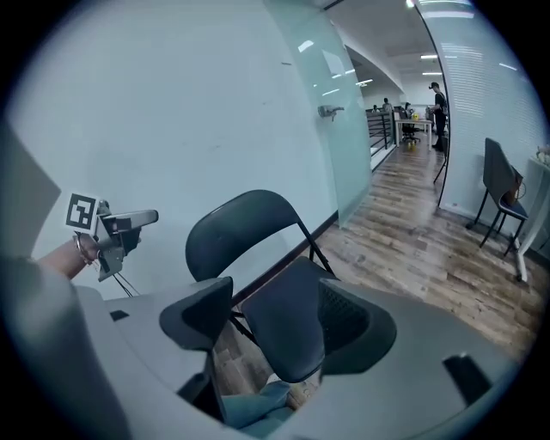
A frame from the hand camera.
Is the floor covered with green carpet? No, the floor has a wood-plank look.
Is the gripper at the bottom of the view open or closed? The gripper is open.
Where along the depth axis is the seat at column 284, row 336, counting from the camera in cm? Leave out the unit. 36.7
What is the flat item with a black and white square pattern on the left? A printed square marker
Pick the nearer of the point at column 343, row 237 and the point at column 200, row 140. point at column 200, row 140
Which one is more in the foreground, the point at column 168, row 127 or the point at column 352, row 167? point at column 168, row 127
